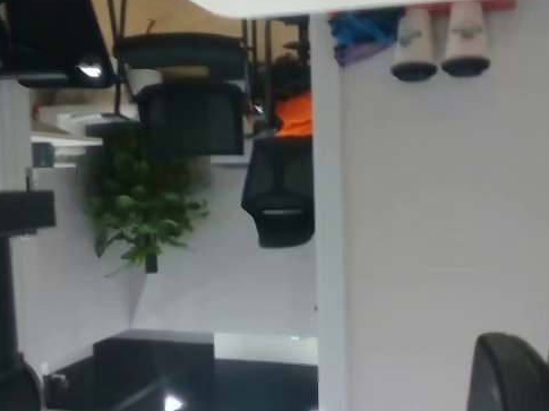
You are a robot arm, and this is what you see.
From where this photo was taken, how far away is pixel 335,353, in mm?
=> 1839 mm
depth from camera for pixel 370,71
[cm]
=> 172.2 cm
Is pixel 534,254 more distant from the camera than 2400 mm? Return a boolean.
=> false
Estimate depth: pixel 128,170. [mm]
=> 4822 mm
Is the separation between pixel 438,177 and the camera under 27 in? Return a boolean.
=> false
